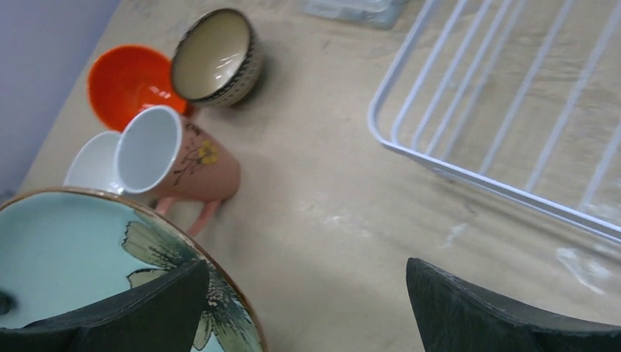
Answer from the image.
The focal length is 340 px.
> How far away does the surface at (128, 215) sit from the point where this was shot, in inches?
The depth is 6.7 in.
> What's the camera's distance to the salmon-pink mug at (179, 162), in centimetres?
About 27.9 cm from the camera.
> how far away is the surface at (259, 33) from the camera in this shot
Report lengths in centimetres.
Close to 42.6 cm.
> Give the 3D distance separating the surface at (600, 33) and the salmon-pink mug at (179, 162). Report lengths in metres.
It's about 0.343 m.
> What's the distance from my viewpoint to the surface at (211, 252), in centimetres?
Around 36.1 cm.
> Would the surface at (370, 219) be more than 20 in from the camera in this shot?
no
